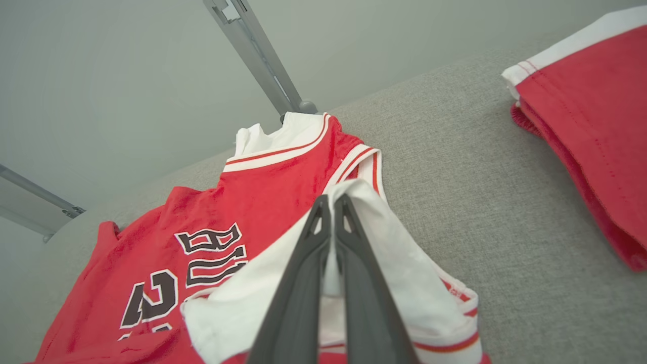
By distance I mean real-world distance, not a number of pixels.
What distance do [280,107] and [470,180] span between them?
452 mm

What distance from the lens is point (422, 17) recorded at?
0.43 m

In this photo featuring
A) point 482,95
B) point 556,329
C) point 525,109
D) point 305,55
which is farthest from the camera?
point 305,55

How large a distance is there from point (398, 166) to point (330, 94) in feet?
1.23

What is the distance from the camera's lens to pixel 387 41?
1.494 ft

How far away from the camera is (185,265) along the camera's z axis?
21.9cm

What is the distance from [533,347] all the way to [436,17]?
498mm

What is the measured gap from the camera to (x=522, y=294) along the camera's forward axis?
126mm

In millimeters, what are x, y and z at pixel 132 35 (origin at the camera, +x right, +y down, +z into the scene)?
(-335, -263, 418)

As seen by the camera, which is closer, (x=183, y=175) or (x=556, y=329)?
(x=556, y=329)

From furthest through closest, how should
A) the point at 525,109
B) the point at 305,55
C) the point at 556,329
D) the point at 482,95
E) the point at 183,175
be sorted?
the point at 305,55 > the point at 183,175 > the point at 482,95 > the point at 525,109 > the point at 556,329

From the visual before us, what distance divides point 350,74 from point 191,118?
1.189ft

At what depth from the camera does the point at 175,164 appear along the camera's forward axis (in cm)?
65.7

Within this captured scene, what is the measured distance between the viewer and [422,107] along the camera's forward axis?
24.0cm

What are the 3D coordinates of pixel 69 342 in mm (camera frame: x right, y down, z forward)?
(-251, 157, 229)

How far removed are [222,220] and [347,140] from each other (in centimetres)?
14.7

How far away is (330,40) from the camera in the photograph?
45.2 cm

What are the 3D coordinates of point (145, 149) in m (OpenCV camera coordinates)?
(-0.445, -0.087, 0.614)

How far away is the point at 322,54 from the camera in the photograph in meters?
0.47

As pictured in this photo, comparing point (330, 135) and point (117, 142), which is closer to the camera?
point (330, 135)

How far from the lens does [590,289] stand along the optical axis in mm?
116

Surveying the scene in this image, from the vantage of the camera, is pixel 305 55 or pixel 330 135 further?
pixel 305 55

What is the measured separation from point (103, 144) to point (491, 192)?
79.5 centimetres
